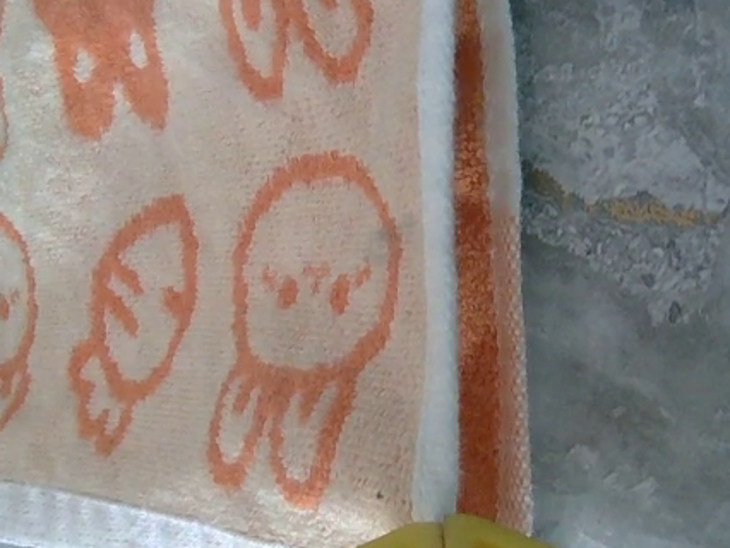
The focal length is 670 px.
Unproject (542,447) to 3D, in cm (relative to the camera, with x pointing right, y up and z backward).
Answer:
(3.3, -3.2, -11.9)

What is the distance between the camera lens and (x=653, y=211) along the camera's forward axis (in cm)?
10.5

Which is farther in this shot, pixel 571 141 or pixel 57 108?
pixel 57 108

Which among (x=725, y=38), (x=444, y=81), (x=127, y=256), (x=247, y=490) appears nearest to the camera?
(x=725, y=38)

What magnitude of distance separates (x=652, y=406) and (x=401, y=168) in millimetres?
61

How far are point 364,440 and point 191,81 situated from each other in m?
0.086

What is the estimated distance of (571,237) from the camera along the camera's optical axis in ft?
0.372

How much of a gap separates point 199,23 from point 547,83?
0.254 feet

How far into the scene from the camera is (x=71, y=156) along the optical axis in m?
0.170

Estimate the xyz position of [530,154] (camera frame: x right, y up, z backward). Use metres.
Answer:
(0.029, 0.021, -0.117)

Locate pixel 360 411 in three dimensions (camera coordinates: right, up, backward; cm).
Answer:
(-0.1, -2.6, -12.6)

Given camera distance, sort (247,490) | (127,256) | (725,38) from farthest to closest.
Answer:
(127,256), (247,490), (725,38)

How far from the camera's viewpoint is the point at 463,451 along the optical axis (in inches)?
4.57

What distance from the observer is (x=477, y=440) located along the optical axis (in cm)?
11.6

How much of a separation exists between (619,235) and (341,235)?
5.2cm

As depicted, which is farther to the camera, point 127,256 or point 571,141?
point 127,256

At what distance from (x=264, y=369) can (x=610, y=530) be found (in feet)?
0.244

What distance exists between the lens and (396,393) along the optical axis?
0.122 m

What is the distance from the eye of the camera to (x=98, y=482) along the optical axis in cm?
16.3

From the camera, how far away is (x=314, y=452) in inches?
5.16

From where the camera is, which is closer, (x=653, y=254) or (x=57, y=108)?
(x=653, y=254)

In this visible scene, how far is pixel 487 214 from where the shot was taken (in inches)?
4.60
